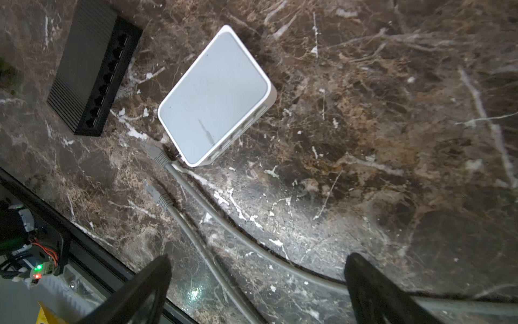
> would the white rounded plastic switch be more than 15cm across
no
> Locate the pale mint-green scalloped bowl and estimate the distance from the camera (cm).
I don't see any pale mint-green scalloped bowl in this image.
